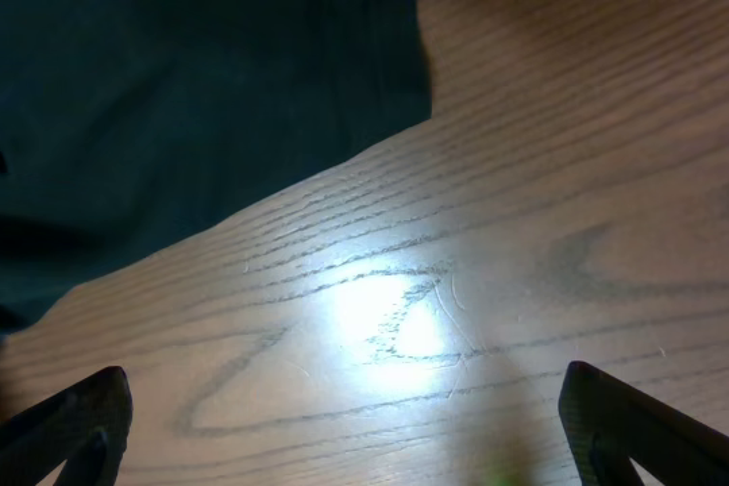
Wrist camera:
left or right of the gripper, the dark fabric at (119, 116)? left
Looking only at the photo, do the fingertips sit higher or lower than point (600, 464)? higher
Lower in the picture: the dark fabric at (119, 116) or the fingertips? the fingertips
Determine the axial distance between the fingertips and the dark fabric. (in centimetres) around 13.1 centimeters
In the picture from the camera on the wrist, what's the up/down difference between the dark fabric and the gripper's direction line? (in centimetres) up 4.0 centimeters
